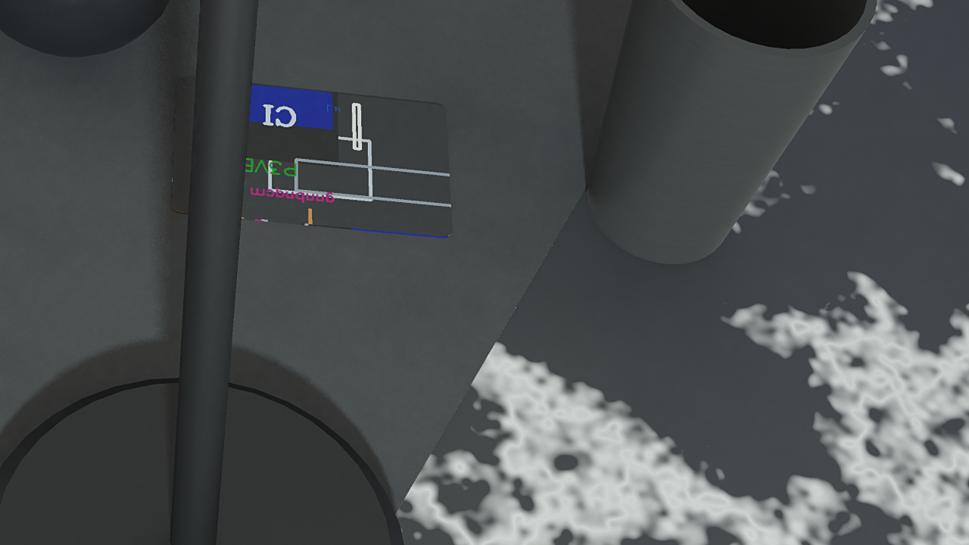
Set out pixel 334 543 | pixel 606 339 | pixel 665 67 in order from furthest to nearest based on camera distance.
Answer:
pixel 606 339
pixel 665 67
pixel 334 543

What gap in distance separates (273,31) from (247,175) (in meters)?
0.063

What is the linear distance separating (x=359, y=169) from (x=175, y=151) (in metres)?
0.057

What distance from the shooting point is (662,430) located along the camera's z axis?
64.8 cm

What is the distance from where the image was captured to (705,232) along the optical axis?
67.4 cm

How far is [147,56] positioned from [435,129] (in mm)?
93

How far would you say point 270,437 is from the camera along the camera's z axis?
0.595m

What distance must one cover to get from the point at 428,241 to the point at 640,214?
65 millimetres

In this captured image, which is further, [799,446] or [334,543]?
[799,446]

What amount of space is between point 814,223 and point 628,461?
0.394 feet

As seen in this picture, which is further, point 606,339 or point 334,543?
point 606,339

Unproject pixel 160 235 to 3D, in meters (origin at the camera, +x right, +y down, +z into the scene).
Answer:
(-0.096, -0.011, 0.651)

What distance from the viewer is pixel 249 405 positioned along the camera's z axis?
23.62 inches

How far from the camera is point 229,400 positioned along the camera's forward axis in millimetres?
600

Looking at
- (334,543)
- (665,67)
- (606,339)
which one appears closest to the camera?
(334,543)

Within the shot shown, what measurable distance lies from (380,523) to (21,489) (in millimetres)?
94

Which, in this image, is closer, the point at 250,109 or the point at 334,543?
the point at 334,543

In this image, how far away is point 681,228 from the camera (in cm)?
67.0

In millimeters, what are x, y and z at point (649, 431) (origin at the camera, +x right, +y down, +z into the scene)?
(49, 47, 647)

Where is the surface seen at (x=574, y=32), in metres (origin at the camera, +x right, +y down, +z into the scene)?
(0.030, -0.081, 0.740)

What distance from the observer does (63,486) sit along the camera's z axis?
57.2 cm

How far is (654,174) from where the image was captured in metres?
0.653

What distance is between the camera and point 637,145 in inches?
25.57
